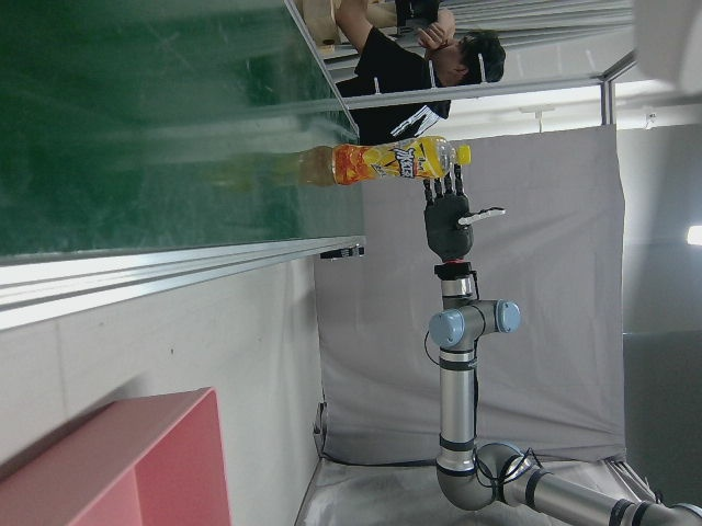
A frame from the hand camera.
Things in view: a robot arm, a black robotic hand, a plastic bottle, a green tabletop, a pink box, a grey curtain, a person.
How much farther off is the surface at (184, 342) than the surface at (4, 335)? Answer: 30.6 cm
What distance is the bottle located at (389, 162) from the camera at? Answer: 89.2 cm
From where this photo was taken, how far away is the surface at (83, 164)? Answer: 17.9 cm
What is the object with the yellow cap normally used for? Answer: Holding a drink
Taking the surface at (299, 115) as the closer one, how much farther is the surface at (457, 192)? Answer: 67.1 cm
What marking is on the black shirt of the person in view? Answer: White stripes
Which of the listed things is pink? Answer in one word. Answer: Box
